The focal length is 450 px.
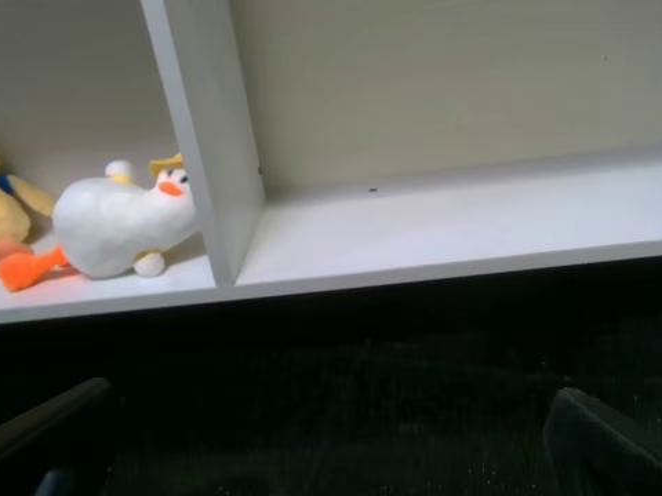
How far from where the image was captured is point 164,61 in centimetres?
26.2

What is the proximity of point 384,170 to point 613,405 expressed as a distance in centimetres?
29.5

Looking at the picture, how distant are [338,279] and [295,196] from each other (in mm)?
172

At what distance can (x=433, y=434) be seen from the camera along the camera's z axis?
290 millimetres

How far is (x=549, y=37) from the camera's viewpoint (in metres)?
0.43

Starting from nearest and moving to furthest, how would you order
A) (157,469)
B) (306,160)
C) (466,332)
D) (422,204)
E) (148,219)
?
(157,469)
(148,219)
(466,332)
(422,204)
(306,160)

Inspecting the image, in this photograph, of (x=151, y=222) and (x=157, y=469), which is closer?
(x=157, y=469)

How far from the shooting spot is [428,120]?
0.46 m

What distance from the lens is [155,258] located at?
349mm

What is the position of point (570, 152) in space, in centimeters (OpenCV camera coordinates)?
(25.4, -10.2, 47.6)

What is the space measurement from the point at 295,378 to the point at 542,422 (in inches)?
6.96

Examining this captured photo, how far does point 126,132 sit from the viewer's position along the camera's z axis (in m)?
0.43

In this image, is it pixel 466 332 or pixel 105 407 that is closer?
pixel 105 407

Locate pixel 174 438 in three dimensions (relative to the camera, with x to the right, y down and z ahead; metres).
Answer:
(-0.111, 0.136, 0.318)

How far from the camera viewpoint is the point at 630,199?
0.38m

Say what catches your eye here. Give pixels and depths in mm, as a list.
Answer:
- white shelf (473,228): 361 mm

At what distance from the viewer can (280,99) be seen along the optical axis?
44.3cm

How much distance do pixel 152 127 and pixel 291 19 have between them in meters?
0.17
